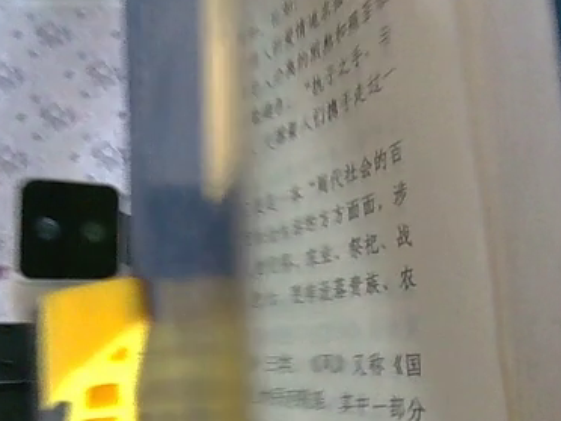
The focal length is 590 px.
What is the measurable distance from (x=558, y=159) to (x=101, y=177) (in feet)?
2.62

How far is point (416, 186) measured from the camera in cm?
6.3

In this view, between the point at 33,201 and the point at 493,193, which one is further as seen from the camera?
the point at 33,201

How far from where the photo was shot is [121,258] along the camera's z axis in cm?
25.1

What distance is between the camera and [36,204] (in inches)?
9.30

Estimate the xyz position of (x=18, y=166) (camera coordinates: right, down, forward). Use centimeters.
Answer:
(-34.6, -5.7, 79.2)

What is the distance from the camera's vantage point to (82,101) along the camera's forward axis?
0.82m

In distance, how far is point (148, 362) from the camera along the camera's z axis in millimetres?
156

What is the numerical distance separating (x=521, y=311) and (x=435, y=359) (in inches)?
0.40

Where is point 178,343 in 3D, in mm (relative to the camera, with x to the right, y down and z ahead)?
(-24, 31, 136)

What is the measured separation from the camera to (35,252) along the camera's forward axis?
232 millimetres

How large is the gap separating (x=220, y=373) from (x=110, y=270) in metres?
0.15

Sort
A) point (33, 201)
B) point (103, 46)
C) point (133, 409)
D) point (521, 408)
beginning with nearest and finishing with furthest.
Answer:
point (521, 408)
point (133, 409)
point (33, 201)
point (103, 46)

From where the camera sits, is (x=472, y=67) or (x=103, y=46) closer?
(x=472, y=67)

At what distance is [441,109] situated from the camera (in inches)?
2.40

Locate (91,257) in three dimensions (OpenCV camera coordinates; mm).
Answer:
(-78, 20, 244)

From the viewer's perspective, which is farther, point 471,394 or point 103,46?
point 103,46

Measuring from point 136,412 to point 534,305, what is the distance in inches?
5.43

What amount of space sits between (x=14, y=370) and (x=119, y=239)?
0.227 feet

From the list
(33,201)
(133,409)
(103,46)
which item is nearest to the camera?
(133,409)

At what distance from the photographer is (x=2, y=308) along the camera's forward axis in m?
0.74

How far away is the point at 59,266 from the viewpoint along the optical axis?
23.6cm

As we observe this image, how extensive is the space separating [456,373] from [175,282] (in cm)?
9.1
